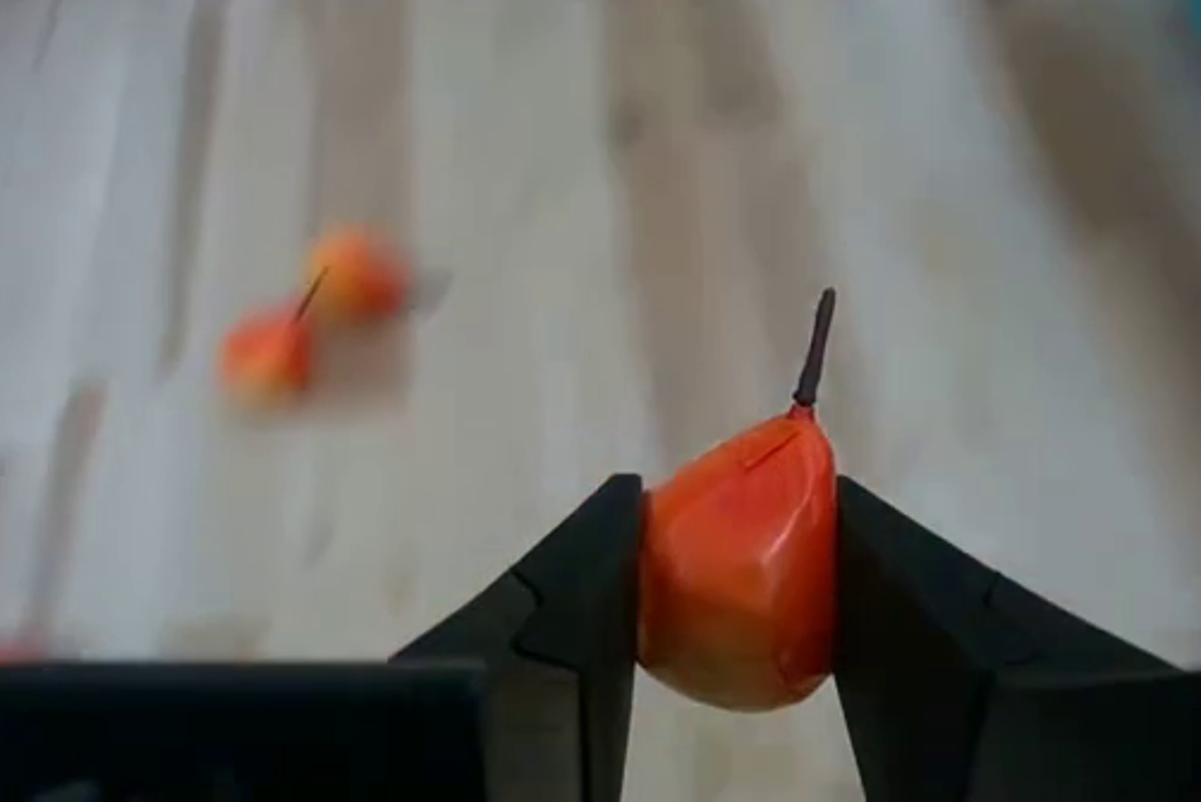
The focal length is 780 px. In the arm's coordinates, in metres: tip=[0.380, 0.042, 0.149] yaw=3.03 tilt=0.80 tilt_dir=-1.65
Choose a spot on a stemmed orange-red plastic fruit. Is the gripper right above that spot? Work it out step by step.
Stemmed orange-red plastic fruit: pixel (742, 566)
Where the gripper would land: (732, 508)
Error right in the image: about 0.000 m
Error up in the image: about -0.012 m
Image right, in the arm's axes = (cos(yaw), sin(yaw)) = (cos(3.03), sin(3.03)) = (-0.994, 0.111)
Image up, in the arm's axes = (-sin(yaw), cos(yaw)) = (-0.111, -0.994)
Move = error right * image right + error up * image up = 0.000 * (-0.994, 0.111) + (-0.012) * (-0.111, -0.994) = (0.001, 0.012) m
New position = tip + move = (0.380, 0.042) + (0.001, 0.012) = (0.381, 0.054) m
Distance to move = sqrt(0.001^2 + 0.012^2) = 0.012 m
Lined up (within 0.02 m)? 0.012 < 0.02, so yes
